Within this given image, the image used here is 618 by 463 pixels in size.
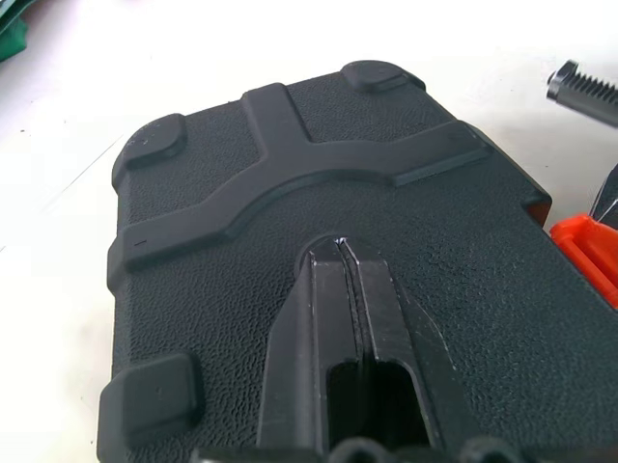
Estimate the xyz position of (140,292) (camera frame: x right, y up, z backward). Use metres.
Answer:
(-0.047, -0.017, -0.106)

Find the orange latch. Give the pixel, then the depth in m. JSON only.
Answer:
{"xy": [587, 254], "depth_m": 0.102}

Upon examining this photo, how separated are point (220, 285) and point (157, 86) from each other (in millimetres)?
253

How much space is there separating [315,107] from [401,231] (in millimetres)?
68

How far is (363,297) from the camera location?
0.225ft

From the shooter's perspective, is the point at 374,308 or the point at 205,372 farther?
the point at 205,372

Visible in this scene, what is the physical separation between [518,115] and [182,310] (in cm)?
22.3

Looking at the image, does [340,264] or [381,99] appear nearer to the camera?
[340,264]

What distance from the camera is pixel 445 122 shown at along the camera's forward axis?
13.7cm

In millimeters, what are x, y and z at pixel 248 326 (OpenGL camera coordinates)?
(-15, -23, -96)

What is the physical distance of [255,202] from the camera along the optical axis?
4.64 inches

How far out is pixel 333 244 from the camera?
0.09 meters

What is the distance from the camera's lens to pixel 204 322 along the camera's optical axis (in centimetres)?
9.8

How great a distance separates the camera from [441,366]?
60 millimetres

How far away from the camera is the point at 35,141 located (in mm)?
269

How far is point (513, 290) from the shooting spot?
94mm

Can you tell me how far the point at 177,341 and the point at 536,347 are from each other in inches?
3.35

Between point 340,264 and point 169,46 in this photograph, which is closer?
point 340,264
